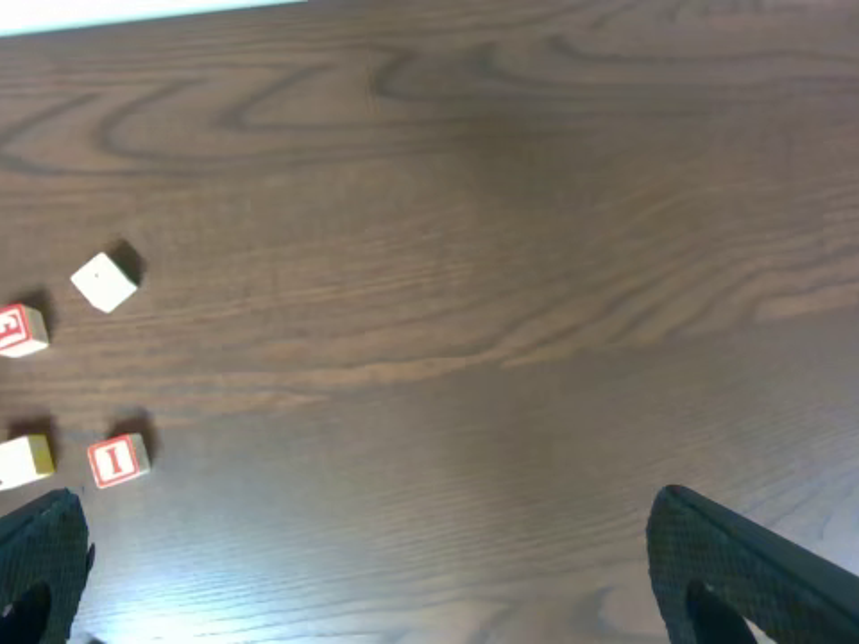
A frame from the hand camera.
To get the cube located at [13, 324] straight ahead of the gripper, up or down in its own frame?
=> Down
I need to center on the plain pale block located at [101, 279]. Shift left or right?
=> Left
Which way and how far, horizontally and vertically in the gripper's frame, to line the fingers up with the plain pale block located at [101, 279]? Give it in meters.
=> 0.195 m to the left / 0.082 m down
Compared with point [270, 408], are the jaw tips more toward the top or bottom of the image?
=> Bottom
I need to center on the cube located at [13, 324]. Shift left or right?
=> Left
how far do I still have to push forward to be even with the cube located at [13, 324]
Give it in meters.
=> 0.310 m
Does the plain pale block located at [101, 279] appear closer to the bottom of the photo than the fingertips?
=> No
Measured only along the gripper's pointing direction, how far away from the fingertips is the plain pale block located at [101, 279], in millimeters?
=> 333 mm
